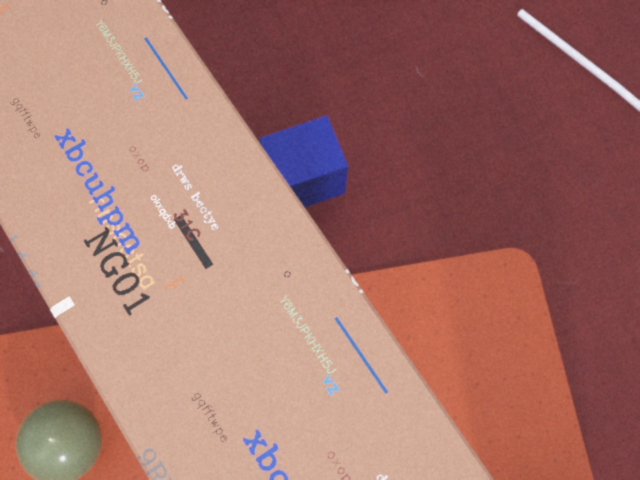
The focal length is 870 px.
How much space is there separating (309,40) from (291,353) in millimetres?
360

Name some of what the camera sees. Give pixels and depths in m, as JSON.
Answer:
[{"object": "block", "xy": [309, 160], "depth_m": 0.444}]

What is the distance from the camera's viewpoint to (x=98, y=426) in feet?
1.369

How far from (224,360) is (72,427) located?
0.831 feet

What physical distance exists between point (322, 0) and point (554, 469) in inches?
11.57

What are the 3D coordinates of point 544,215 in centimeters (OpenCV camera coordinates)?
(12.3, -1.3, 47.7)

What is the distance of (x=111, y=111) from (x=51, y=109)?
0.013 m

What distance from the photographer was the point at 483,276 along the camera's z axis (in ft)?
1.523

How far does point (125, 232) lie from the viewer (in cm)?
18.5

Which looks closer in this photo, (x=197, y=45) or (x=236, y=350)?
(x=236, y=350)

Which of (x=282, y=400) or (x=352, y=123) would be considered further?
(x=352, y=123)

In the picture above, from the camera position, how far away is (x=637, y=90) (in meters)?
0.501

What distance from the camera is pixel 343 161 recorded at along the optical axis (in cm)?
44.4

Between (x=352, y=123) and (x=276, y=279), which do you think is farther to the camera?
(x=352, y=123)

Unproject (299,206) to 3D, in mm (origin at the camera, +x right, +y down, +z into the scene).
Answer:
(-4, -7, 187)

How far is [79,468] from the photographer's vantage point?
405 millimetres

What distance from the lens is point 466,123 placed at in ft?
1.620

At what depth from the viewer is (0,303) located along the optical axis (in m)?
0.460
